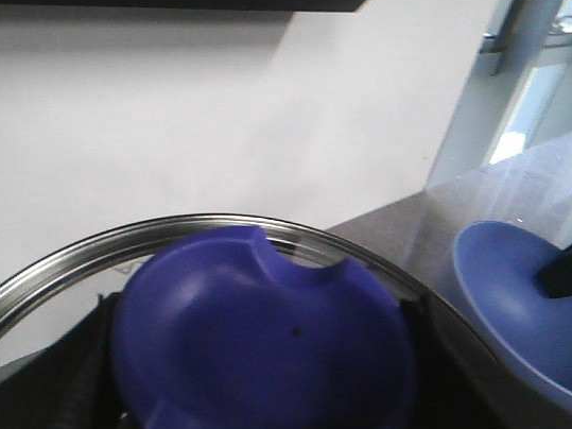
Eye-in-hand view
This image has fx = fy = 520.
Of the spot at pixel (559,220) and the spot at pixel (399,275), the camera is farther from the spot at pixel (559,220).
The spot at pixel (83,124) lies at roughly 363 mm from the camera.
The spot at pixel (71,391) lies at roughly 77 mm from the camera.
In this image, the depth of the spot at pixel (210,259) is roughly 108 mm.
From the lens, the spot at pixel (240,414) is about 91 mm away.
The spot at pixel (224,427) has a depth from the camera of 85 mm.
